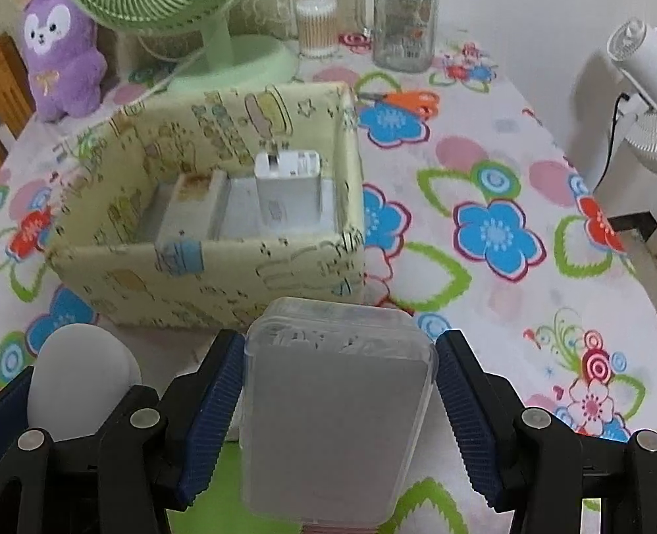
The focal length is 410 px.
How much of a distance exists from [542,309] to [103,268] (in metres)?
0.300

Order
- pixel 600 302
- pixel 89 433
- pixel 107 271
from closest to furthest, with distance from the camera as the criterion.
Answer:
pixel 89 433
pixel 107 271
pixel 600 302

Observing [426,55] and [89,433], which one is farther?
[426,55]

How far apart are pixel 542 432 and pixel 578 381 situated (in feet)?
0.734

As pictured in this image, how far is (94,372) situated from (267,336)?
0.065 metres

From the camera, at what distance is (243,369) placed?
117 millimetres

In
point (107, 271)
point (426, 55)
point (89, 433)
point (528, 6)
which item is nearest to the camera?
point (89, 433)

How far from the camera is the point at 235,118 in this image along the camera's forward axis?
11.95 inches

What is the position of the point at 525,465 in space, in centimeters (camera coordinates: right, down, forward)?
(3.9, 4.1, 6.8)

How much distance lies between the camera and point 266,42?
0.486 meters

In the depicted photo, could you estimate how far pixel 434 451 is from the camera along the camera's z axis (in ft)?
0.756

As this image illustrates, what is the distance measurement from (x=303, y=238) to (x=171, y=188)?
0.209 m

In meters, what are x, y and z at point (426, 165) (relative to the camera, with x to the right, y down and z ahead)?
(0.092, -0.095, 0.365)

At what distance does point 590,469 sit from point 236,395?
0.307 feet

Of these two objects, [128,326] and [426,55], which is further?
[426,55]

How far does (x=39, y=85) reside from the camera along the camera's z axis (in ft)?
1.361

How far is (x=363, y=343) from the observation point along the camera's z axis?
0.380ft

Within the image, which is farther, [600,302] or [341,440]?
[600,302]

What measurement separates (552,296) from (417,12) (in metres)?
0.340

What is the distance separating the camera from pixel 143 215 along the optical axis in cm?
33.4

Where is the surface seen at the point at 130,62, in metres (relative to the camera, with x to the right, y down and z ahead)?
(-0.315, -0.314, 0.523)

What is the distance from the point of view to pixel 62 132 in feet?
1.488

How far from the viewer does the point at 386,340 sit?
11.6cm
